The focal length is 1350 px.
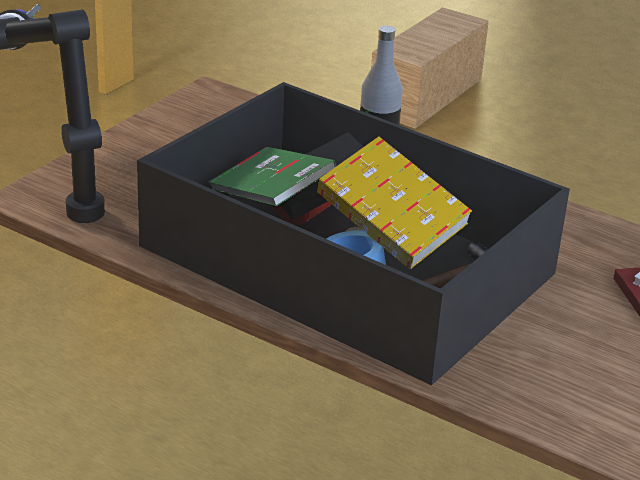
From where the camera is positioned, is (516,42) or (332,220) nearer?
(332,220)

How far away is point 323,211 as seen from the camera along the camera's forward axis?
2458 mm

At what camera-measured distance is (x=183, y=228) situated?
2.25 meters

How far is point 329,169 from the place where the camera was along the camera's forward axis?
2266 mm

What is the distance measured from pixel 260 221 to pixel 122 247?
0.32 metres

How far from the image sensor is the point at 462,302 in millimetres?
2032

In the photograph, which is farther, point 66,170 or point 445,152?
point 66,170

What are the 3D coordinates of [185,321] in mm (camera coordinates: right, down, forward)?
(-359, 218, 3600)

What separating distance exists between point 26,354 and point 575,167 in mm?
1942

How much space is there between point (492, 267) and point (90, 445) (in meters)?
1.42

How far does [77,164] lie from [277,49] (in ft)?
9.27

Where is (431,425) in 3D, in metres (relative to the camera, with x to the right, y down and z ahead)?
(0.272, 0.453, 3.289)

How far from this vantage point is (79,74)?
2.27 m

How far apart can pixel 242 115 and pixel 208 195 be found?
0.30 m

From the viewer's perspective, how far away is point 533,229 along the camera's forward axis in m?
2.17

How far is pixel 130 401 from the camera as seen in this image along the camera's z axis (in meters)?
3.31

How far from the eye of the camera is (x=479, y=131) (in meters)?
4.61

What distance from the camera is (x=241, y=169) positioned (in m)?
2.36

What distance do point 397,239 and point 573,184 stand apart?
2328mm

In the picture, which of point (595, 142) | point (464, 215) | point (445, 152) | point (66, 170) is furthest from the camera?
point (595, 142)

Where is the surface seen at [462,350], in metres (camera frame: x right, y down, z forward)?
(0.222, 0.172, 2.102)

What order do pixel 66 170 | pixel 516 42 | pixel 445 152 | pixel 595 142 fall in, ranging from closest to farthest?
pixel 445 152 → pixel 66 170 → pixel 595 142 → pixel 516 42

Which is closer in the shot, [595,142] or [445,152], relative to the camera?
[445,152]
